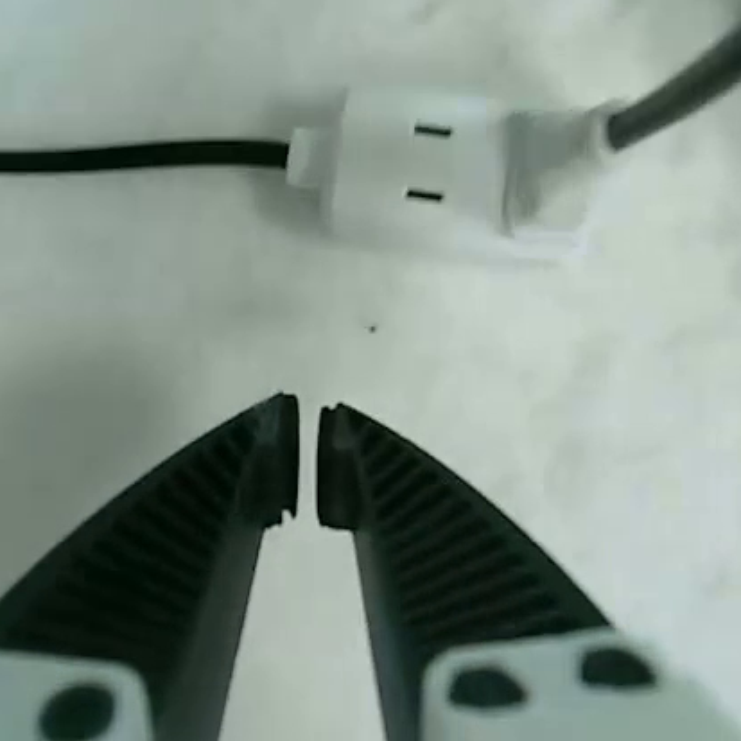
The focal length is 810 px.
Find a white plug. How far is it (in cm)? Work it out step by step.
Pixel: (483, 209)
Endpoints: (439, 251), (455, 94)
Apparent size = sqrt((455 - 439)**2 + (251 - 94)**2) = 158 px
Actual size ~ 3.1 cm
Depth = focal length * actual size / apparent size = 810 * 3.1 / 158 = 15.9 cm
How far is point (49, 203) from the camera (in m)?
0.160
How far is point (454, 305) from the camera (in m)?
0.160
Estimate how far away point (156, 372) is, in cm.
15.9
